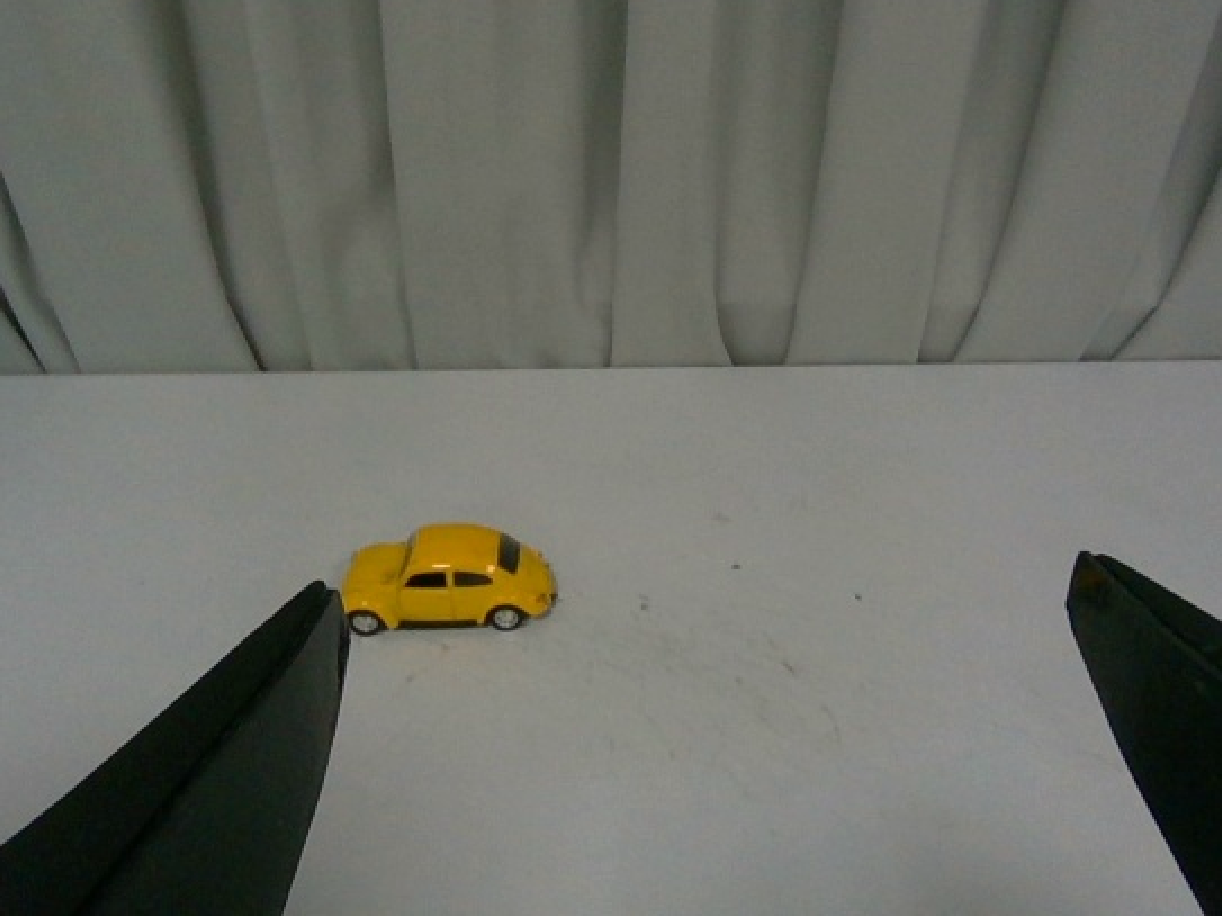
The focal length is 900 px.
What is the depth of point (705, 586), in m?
0.469
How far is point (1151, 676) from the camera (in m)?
0.085
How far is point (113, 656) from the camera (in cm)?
43.0
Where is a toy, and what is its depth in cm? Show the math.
Position in the image: (455, 572)
Edge pixels: (342, 583), (549, 573)
Apparent size = sqrt((549 - 342)^2 + (583 - 573)^2) = 207 px
Real size: about 9.4 cm
Depth = focal length * real size / apparent size = 900 * 9.4 / 207 = 40.9 cm
